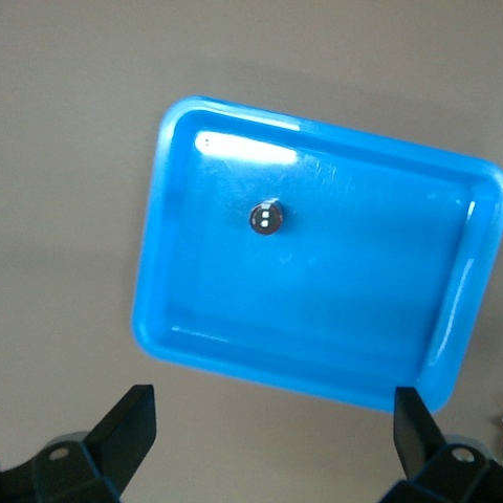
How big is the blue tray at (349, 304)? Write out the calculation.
Physical size ≈ 33.4 cm
Edge pixels: (146, 219), (481, 296)
Size in the image = √((481 - 146)² + (296 - 219)²) = 344 px
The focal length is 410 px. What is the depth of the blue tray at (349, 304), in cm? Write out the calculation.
Distance = focal length · physical size / size in the image = 410 · 33.4 / 344 = 39.8 cm
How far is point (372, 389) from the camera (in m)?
0.426
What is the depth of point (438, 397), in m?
0.413
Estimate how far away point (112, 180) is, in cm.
41.6
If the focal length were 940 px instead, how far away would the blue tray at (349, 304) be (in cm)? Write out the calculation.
Distance = focal length · physical size / size in the image = 940 · 33.4 / 344 = 91.3 cm
